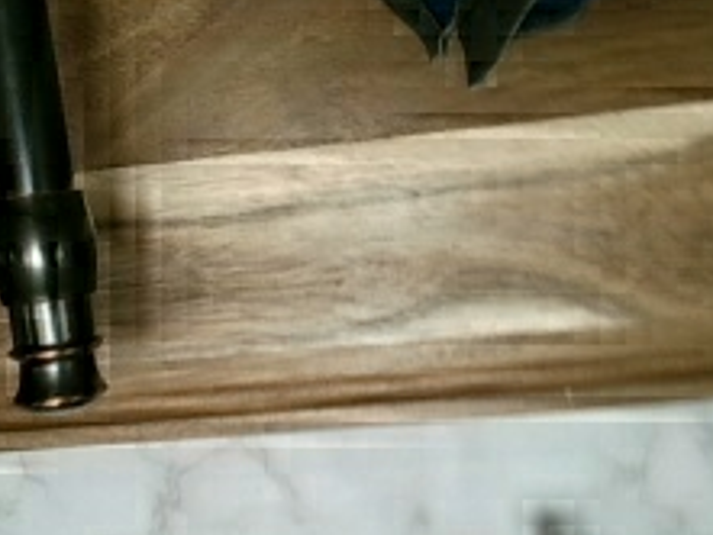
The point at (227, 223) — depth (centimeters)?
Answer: Around 31.6 centimeters.
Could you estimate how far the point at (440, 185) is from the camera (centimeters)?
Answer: Around 31.4 centimeters.
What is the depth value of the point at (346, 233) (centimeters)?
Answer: Around 31.6 centimeters.
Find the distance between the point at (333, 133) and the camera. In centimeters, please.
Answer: Around 31.3 centimeters.
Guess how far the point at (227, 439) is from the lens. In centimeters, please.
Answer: Around 33.8 centimeters.
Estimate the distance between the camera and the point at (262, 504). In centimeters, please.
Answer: Around 34.1 centimeters.
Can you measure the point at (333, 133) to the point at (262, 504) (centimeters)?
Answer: Around 12.8 centimeters.
